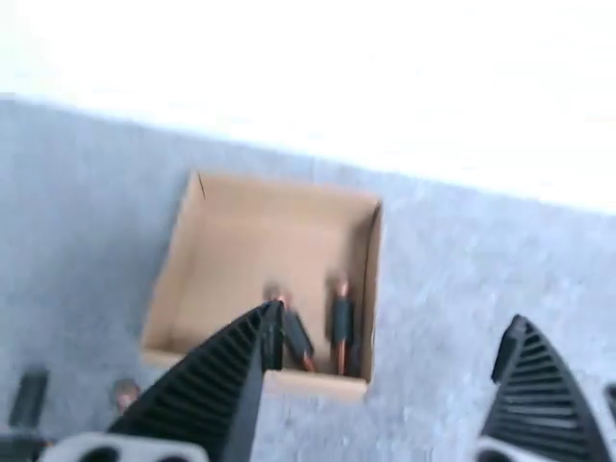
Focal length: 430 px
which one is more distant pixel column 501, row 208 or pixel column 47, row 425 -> Ranking pixel column 501, row 208 and pixel column 47, row 425 by depth, the farther comes out as pixel column 501, row 208.
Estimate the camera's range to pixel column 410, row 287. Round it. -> The depth of pixel column 410, row 287 is 37 centimeters.
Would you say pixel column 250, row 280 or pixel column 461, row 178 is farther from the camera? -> Of pixel column 250, row 280 and pixel column 461, row 178, the camera is farther from pixel column 461, row 178.
